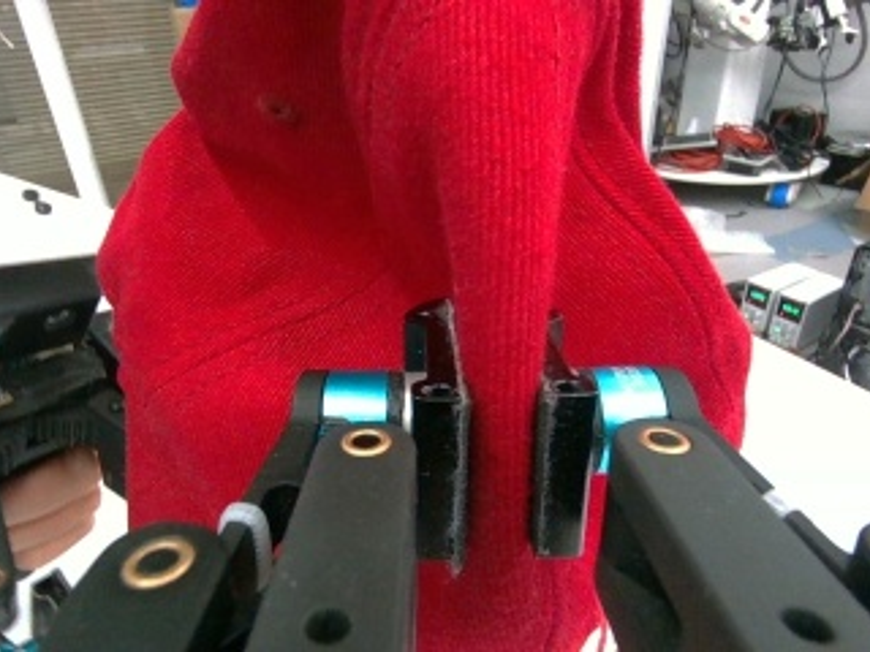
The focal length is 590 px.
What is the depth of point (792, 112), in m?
2.89
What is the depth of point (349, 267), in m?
0.14
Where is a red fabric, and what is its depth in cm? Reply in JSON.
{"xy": [392, 164], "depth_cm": 9.6}
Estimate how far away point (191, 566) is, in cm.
5.3
